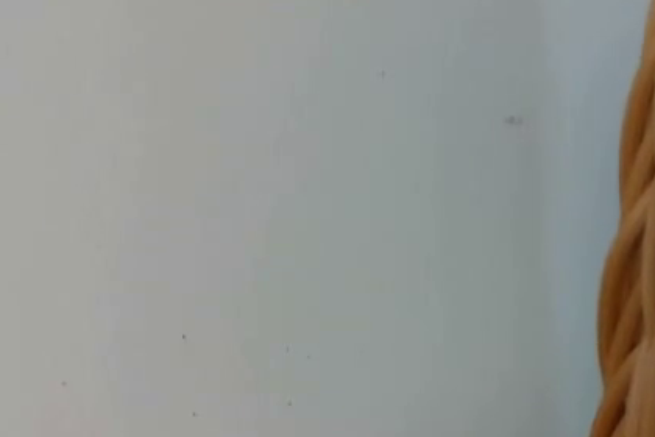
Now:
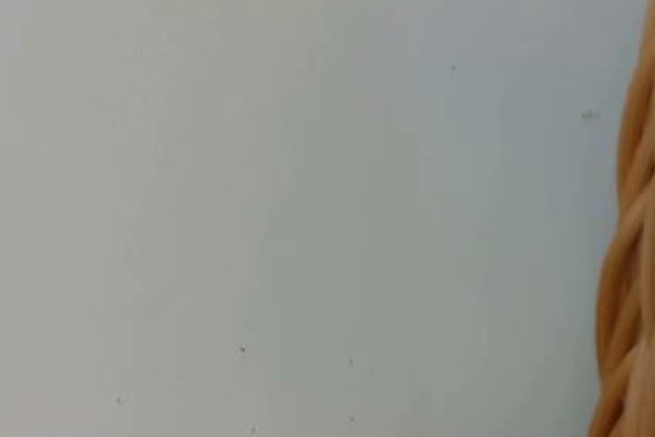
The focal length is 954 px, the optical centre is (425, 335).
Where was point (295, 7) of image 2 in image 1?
[233, 11]
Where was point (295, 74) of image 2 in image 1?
[233, 74]
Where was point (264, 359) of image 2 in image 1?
[206, 344]
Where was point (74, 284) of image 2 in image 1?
[21, 270]
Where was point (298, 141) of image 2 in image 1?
[237, 137]
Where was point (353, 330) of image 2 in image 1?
[291, 317]
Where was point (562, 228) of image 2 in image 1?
[490, 223]
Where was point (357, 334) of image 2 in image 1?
[296, 321]
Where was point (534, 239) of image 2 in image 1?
[463, 233]
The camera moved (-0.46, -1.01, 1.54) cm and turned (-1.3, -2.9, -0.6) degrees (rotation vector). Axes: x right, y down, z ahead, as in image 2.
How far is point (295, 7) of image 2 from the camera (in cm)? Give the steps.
Match in image 1: (233, 11)
Lens distortion: small
Without the rotation = (233, 11) rotated by (1.3, 2.9, 0.6) degrees = (285, -12)
Parallax in y = -12 - 7 = -19 px
Pixels from centre = -12 - 335 = -347 px
Depth = (focal length * move down - pixels from centre * move ahead) / parallax = (954 * (-1.01) - (-347) * 1.54) / (-19) = (-963.54 - (-534.38)) / (-19) = -429.16 / (-19) = 22.6 cm
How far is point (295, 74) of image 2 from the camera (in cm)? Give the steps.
Match in image 1: (233, 74)
Lens distortion: small
Without the rotation = (233, 74) rotated by (1.3, 2.9, 0.6) degrees = (285, 51)
Parallax in y = 51 - 74 = -23 px
Pixels from centre = 51 - 335 = -284 px
Depth = (focal length * move down - pixels from centre * move ahead) / parallax = (954 * (-1.01) - (-284) * 1.54) / (-23) = (-963.54 - (-437.36)) / (-23) = -526.18 / (-23) = 22.9 cm
